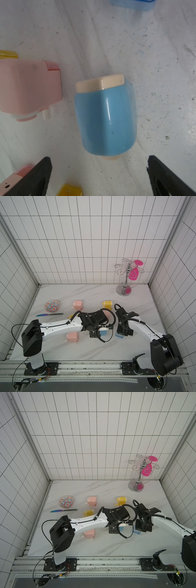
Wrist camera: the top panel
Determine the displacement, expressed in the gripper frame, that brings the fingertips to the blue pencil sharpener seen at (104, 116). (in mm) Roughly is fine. right 9 mm, up 36 mm, forward 10 mm
